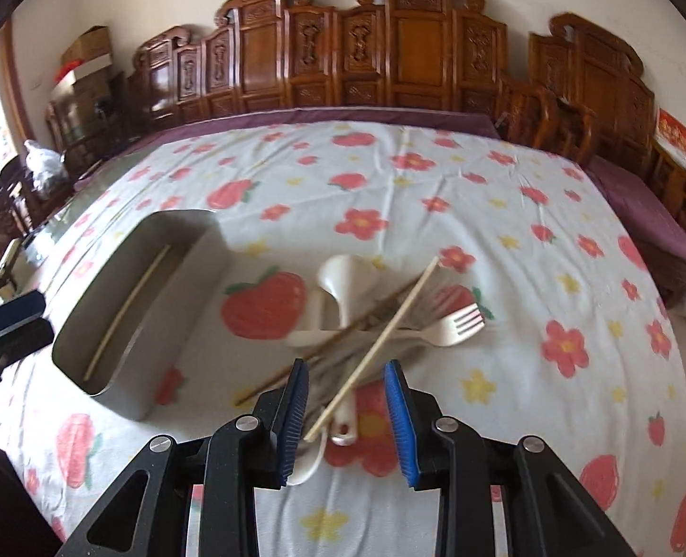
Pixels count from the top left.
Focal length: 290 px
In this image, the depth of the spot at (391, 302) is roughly 235 mm.
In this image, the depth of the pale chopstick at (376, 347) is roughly 201 mm.
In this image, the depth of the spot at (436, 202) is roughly 343 mm.
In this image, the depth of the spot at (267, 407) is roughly 85 mm.
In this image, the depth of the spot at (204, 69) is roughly 1103 mm.
